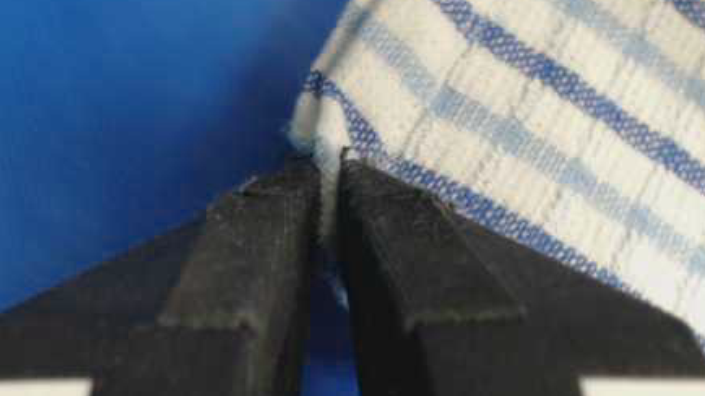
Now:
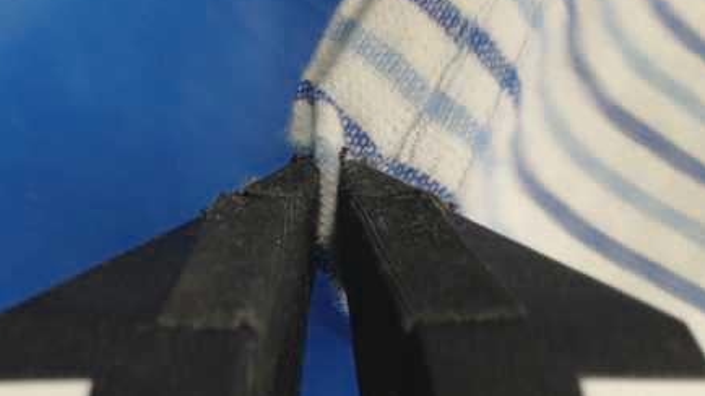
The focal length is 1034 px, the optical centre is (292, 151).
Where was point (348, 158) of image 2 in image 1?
moved
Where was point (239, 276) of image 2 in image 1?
on the gripper
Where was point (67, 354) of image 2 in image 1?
on the gripper
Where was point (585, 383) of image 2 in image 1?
on the gripper
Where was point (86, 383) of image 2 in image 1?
on the gripper
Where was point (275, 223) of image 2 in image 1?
on the gripper
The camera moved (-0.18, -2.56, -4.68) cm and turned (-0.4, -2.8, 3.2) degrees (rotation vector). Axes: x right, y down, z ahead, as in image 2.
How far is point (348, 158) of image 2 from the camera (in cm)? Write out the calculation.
Same point in image 1: it moved, so can't triangulate
Estimated depth ≈ 16.6 cm
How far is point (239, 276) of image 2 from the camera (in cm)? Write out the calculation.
Same point in image 1: it moves with the camera, so can't triangulate
Estimated depth ≈ 10.5 cm
